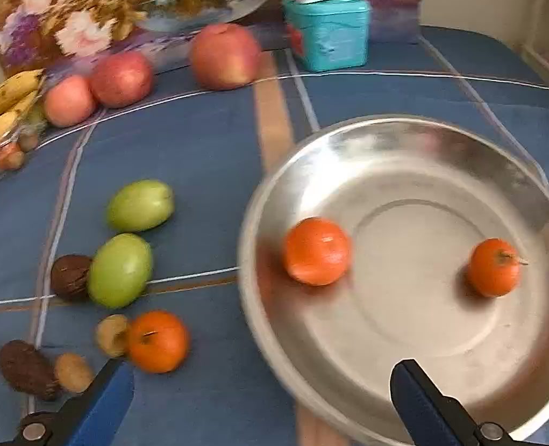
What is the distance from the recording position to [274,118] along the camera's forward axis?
28.1cm

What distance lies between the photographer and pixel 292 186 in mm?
216

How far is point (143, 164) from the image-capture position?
275mm

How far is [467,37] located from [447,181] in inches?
14.62

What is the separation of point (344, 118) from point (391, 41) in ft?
0.700

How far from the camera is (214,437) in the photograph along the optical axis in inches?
5.85

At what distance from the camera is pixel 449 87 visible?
309 millimetres

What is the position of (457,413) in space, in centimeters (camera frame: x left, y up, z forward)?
(-5.0, -4.9, 6.8)

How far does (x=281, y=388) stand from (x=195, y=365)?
52mm

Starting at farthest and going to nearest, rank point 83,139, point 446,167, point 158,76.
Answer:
point 158,76 > point 83,139 > point 446,167

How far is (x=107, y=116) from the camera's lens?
0.342m

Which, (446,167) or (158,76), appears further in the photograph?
(158,76)

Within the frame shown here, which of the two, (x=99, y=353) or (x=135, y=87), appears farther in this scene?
(x=135, y=87)

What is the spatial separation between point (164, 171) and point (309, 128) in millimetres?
126

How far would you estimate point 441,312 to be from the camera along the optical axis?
17.7 cm

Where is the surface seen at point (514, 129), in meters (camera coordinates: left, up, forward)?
(-0.247, 0.107, 0.266)

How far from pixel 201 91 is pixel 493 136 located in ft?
0.990

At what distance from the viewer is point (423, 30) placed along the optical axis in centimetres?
41.2

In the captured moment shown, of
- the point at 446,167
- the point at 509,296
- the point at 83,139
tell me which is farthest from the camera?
the point at 83,139

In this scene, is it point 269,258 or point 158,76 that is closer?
point 269,258

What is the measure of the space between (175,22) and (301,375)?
407 millimetres

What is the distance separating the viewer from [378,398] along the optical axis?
0.495 ft

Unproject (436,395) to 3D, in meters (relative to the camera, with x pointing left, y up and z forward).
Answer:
(-0.047, -0.047, 0.076)
